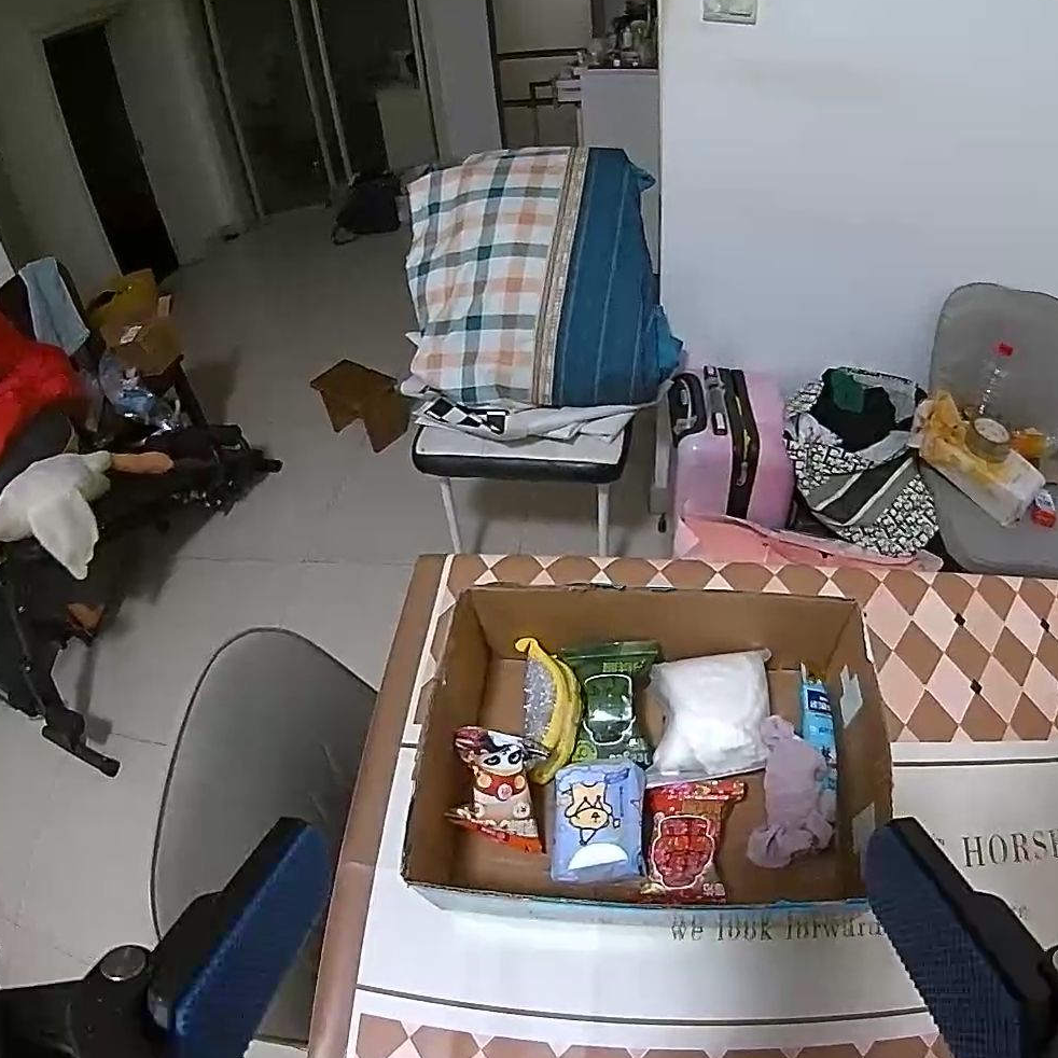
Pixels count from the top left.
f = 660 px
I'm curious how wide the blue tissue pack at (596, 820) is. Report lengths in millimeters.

70 mm

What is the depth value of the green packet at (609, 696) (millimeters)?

550 mm

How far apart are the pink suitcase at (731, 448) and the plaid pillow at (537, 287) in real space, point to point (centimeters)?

47.7 cm

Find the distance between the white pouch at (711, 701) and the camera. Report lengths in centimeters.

53.4 cm

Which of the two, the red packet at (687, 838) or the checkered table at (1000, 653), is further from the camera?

the checkered table

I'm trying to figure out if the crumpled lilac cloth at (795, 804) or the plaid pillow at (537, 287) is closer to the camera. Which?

the crumpled lilac cloth

